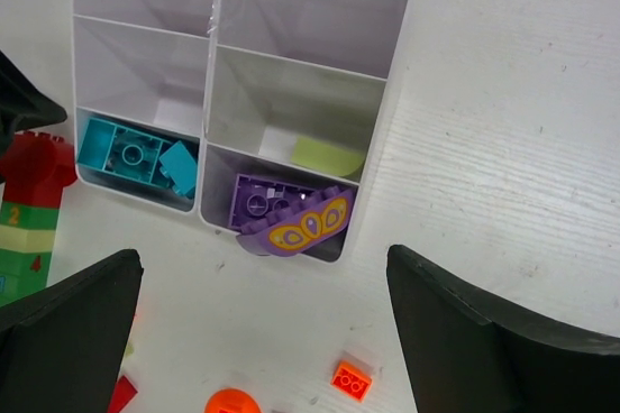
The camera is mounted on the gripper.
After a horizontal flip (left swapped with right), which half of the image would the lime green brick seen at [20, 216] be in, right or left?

Right.

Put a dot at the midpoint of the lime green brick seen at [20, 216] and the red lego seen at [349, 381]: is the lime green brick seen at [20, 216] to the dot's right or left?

Left.

